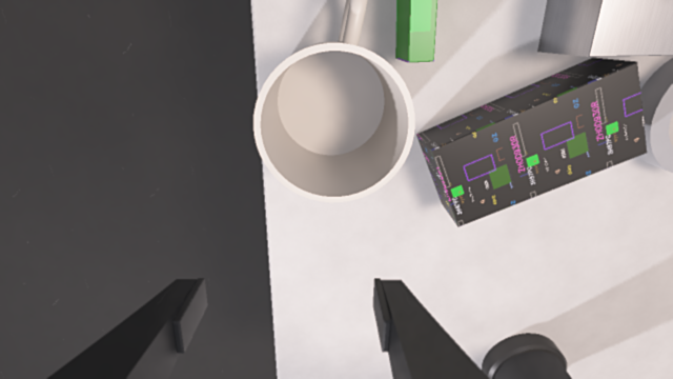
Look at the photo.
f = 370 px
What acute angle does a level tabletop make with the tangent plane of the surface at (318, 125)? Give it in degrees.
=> about 0 degrees
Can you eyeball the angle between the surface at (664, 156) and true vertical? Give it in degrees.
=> about 90 degrees
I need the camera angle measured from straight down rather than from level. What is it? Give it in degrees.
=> about 23 degrees
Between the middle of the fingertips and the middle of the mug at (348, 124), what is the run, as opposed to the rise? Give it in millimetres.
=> about 25 mm
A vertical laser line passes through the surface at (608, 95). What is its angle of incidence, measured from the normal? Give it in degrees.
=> about 0 degrees
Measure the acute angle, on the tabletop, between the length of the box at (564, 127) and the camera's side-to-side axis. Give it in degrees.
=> about 24 degrees
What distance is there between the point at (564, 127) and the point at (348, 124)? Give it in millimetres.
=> about 163 mm
